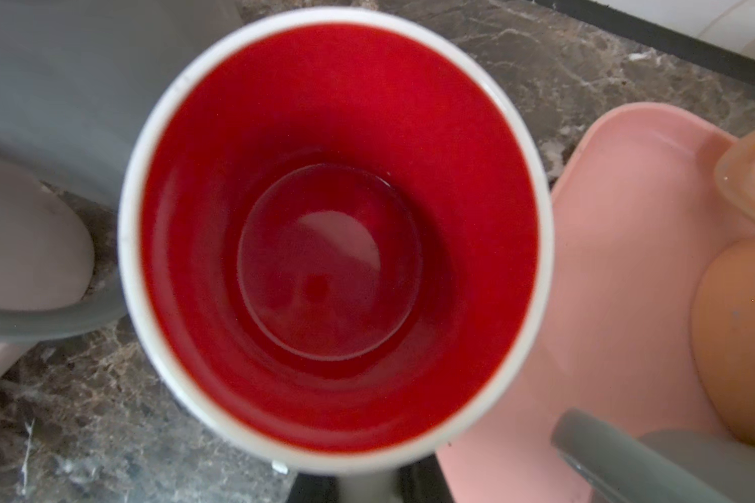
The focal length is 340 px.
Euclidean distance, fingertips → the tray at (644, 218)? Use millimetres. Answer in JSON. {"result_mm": 144}
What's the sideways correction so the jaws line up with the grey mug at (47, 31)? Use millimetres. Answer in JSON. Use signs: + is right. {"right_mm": -56}
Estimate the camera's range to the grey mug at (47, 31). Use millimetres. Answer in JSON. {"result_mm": 60}
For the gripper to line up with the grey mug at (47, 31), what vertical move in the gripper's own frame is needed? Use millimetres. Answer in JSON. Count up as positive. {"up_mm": 91}
